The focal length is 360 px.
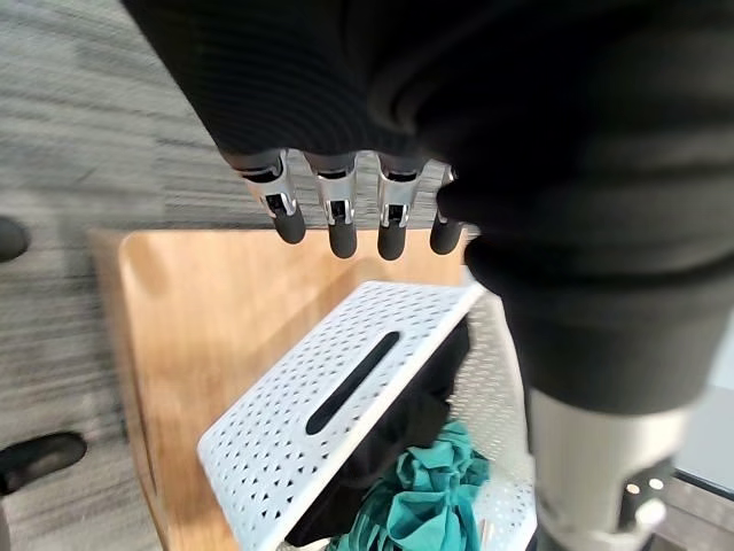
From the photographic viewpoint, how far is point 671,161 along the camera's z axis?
44 millimetres

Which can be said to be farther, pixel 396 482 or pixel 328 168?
pixel 396 482

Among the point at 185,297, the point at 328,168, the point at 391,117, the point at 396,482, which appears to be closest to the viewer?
the point at 391,117

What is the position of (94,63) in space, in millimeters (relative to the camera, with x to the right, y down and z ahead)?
(-397, -330, 512)

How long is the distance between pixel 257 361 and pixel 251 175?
0.757ft

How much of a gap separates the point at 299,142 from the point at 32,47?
644 mm

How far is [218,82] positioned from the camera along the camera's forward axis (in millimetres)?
71

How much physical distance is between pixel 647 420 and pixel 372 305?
0.944 feet

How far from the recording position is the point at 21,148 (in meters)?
0.483

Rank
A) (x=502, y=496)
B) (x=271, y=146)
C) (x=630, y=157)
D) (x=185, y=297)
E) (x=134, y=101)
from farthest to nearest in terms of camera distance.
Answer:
(x=134, y=101)
(x=502, y=496)
(x=185, y=297)
(x=271, y=146)
(x=630, y=157)

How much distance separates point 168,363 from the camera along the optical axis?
0.283 meters

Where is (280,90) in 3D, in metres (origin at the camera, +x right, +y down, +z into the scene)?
(-0.018, -0.040, 0.071)

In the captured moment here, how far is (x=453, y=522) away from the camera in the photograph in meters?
0.408

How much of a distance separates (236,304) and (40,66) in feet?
1.607

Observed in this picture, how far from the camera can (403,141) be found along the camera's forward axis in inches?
3.24

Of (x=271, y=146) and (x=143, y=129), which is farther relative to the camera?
(x=143, y=129)

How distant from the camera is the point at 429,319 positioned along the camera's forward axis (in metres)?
0.284

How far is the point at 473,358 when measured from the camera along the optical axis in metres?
0.376

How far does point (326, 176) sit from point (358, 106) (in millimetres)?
69

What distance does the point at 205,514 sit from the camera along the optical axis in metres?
0.326

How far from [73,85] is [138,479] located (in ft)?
2.135

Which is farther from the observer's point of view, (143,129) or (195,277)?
(143,129)

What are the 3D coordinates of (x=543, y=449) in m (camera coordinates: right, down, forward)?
(0.037, 0.034, 0.078)
